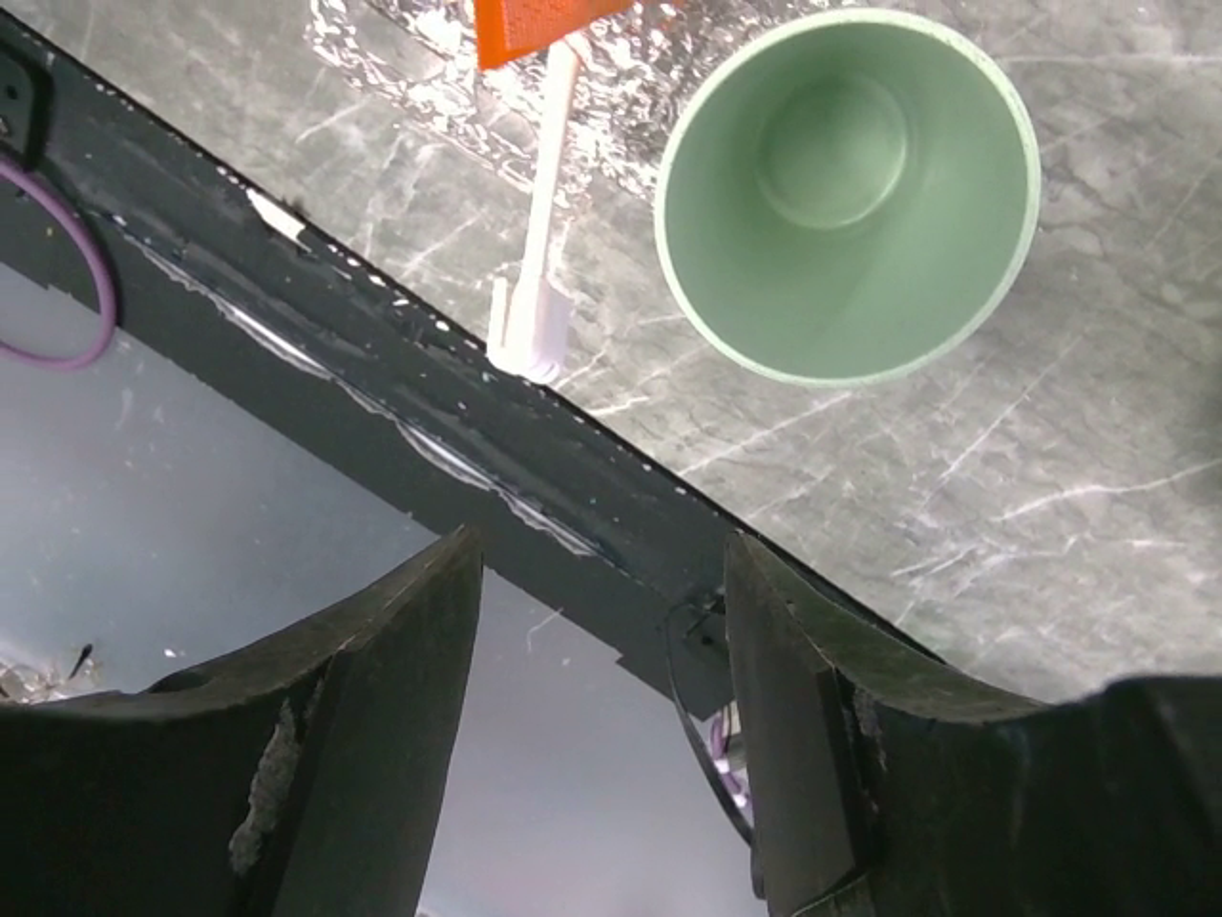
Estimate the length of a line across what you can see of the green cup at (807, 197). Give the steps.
Real size ≈ 8.6 cm
Opposite edges: (657, 197), (1039, 197)
Size in the image = 1039 − 657 = 382 px
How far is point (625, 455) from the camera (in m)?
0.38
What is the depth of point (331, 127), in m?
0.33
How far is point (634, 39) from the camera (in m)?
0.29
